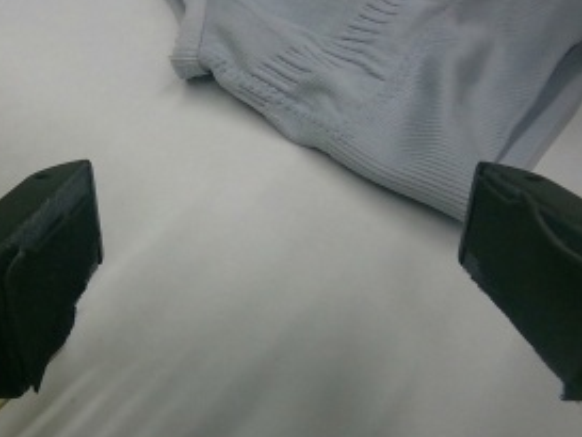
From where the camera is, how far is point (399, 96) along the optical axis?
0.639 ft

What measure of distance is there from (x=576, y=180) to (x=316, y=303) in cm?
10.0

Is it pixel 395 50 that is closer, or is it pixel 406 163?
pixel 406 163

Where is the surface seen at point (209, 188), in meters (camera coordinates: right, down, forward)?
(-0.031, -0.011, 0.172)

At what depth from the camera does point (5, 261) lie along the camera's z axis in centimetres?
6.4

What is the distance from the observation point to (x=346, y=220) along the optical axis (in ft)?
0.527

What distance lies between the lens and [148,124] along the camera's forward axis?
19.5 centimetres

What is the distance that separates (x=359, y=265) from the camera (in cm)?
15.0

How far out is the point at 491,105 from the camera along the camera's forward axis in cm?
18.7

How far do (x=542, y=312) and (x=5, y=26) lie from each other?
30.0 centimetres

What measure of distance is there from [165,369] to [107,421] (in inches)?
0.79

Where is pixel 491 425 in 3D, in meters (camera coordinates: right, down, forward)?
(0.050, 0.052, 0.122)

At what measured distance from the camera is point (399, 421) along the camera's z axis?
12.3 centimetres

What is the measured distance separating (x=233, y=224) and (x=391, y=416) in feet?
0.254

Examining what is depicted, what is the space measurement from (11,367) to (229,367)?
2.94 inches

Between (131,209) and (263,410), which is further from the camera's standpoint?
(131,209)

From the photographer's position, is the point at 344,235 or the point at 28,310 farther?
the point at 344,235

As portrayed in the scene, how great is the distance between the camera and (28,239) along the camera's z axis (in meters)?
0.071

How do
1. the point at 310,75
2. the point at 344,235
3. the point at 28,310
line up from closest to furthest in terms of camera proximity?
the point at 28,310, the point at 344,235, the point at 310,75

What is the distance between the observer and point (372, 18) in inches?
8.71

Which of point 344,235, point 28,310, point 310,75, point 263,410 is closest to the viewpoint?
point 28,310

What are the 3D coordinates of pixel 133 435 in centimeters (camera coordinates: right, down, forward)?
(-4.3, 5.9, 12.3)

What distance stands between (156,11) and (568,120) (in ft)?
0.677
